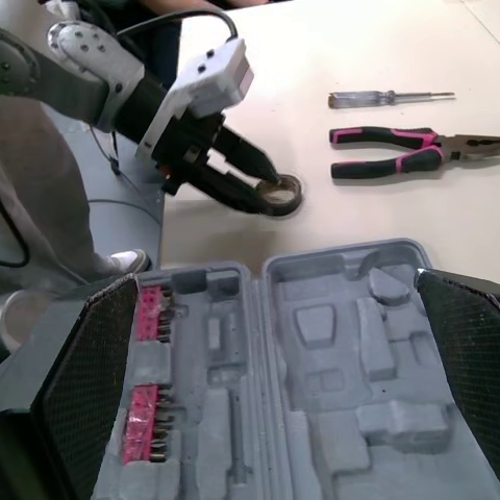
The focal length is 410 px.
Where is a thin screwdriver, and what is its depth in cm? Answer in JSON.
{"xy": [369, 98], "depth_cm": 43.7}
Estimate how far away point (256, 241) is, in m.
0.349
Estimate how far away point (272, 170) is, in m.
0.361
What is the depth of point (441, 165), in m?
0.366
